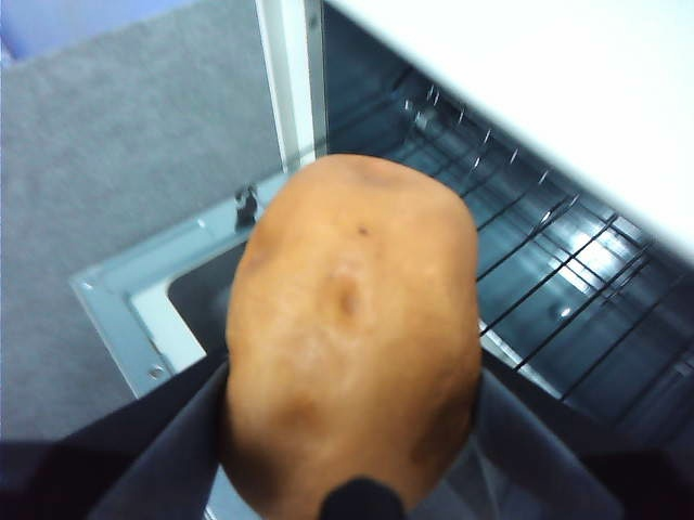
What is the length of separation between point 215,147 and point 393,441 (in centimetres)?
35.9

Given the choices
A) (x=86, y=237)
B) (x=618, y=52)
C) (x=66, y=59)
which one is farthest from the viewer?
(x=66, y=59)

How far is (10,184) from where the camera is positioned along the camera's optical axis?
0.382 metres

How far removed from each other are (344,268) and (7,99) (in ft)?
1.574

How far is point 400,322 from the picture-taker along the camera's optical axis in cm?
8.9

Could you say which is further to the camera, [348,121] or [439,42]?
[348,121]

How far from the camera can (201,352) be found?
27.3 centimetres

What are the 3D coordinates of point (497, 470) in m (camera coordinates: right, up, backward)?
(0.031, -0.047, -0.109)

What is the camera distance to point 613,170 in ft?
0.466

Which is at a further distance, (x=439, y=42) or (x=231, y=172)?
(x=231, y=172)

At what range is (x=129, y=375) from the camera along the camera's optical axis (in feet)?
0.853

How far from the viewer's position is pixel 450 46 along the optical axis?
169 millimetres

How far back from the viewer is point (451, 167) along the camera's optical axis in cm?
35.6

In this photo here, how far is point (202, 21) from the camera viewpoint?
0.493 meters

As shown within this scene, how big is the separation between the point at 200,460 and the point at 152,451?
0.85 inches

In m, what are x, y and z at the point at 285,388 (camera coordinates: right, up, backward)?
(-0.013, -0.024, -0.089)

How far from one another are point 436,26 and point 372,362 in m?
0.134

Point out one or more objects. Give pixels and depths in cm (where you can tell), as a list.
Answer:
- wire rack (541, 272)
- lowered door (141, 314): 28.3 cm
- potato (352, 336): 8.7 cm
